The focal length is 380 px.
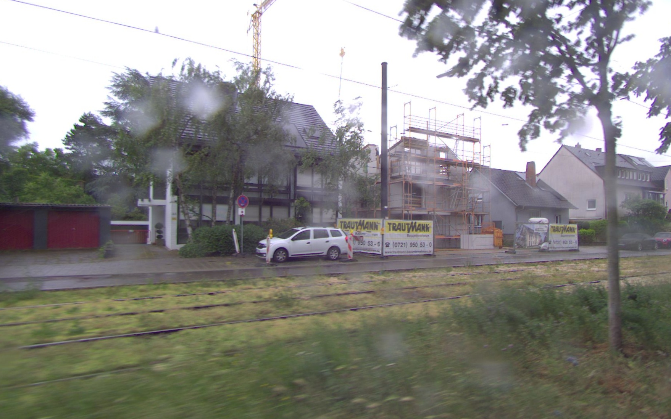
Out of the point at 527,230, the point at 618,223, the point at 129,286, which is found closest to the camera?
the point at 129,286

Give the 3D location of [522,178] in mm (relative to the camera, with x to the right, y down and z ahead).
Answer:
(21060, -3391, 42036)

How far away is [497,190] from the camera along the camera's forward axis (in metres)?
38.4

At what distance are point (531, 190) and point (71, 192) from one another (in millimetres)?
46214

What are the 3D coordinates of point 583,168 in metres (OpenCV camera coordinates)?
(30.56, -4.81, 45.97)

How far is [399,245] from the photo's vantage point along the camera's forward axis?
63.6 ft

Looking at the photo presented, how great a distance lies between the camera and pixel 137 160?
61.2 feet

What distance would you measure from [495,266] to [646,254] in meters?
12.5

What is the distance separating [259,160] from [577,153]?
43830 mm

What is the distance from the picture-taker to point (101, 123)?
43279 millimetres

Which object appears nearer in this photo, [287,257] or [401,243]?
[287,257]

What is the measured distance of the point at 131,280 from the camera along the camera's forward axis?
1053 cm

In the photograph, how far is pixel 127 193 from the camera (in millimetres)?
42689

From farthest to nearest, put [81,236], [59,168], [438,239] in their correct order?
[59,168]
[438,239]
[81,236]

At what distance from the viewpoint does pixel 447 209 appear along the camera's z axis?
1216 inches

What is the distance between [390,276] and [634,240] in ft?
95.0

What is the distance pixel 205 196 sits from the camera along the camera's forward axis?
912 inches

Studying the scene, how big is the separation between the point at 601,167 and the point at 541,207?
13303mm

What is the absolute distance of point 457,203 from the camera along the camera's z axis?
33.8 m

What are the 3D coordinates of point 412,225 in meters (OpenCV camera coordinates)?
(4.05, 0.82, 19.74)

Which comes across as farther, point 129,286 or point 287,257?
point 287,257

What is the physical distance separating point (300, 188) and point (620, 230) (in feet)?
108

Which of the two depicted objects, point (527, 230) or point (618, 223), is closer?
point (527, 230)
